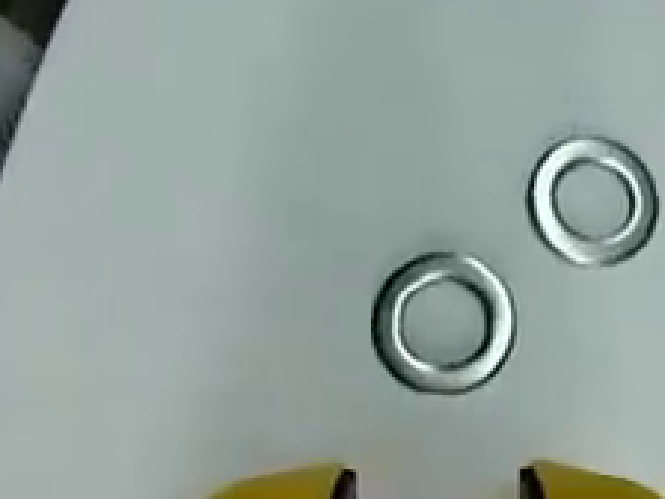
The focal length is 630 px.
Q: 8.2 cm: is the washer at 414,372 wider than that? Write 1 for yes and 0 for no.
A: 0
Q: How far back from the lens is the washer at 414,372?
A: 15 cm.
